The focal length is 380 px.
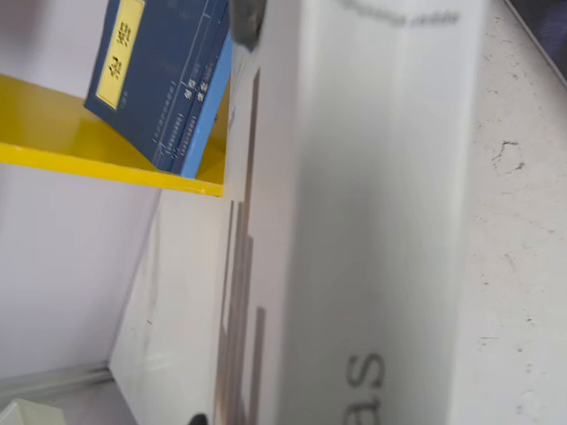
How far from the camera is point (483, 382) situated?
0.288 meters

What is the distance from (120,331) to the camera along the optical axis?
67.9 centimetres

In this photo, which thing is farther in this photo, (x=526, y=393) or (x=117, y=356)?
(x=117, y=356)

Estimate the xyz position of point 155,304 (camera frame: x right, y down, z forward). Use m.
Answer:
(-0.202, 0.137, 0.607)

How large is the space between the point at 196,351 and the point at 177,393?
7.4 cm

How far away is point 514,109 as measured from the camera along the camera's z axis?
0.952 feet

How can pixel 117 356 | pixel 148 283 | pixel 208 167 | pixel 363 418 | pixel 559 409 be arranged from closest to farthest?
pixel 363 418 < pixel 559 409 < pixel 208 167 < pixel 148 283 < pixel 117 356

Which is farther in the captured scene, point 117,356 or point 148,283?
point 117,356

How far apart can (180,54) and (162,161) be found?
0.080m

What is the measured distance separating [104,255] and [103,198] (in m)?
0.099

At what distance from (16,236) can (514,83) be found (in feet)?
2.032

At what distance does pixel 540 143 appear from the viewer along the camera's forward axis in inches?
10.90

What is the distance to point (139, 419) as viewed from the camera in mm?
615

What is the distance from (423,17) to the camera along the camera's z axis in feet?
0.139

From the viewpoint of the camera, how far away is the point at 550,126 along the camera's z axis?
0.274 meters

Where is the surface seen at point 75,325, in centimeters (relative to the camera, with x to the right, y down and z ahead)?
(-36.0, 18.5, 66.7)

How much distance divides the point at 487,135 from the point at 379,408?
1.006ft

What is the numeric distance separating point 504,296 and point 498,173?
0.086 m

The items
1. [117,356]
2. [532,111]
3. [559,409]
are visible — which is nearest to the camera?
[559,409]

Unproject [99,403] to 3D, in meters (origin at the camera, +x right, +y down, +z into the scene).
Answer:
(-0.322, 0.313, 0.671)

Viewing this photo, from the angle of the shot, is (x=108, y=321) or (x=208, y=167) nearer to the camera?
(x=208, y=167)

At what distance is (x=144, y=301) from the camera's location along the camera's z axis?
631 millimetres

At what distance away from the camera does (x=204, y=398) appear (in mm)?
507
